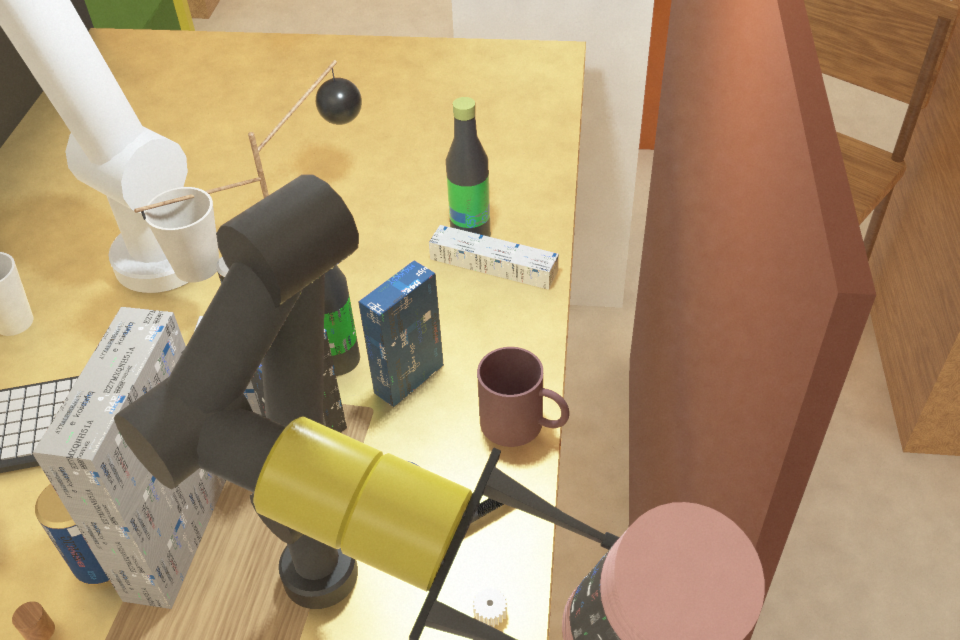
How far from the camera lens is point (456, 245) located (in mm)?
1387

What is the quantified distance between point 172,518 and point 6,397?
37.0 centimetres

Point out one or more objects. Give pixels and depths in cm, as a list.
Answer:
- ball (338,101): 135.0 cm

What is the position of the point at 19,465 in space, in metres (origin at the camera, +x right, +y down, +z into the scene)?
(-0.556, 0.176, 1.173)

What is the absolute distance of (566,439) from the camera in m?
2.310

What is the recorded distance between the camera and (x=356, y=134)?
1.645 m

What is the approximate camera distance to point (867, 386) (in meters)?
2.393

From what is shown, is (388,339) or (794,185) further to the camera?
(388,339)

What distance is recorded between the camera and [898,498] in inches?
85.32

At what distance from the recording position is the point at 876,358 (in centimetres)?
245.5

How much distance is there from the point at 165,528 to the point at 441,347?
0.408m

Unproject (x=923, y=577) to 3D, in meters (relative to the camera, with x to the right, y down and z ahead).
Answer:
(0.927, 0.538, 2.032)

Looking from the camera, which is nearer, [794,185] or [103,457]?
[794,185]

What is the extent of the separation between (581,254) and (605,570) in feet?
6.570

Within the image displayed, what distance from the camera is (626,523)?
2.145 metres

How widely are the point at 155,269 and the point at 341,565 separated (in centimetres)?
56.6

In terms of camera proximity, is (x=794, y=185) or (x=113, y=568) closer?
(x=794, y=185)

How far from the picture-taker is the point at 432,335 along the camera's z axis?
1.218 metres
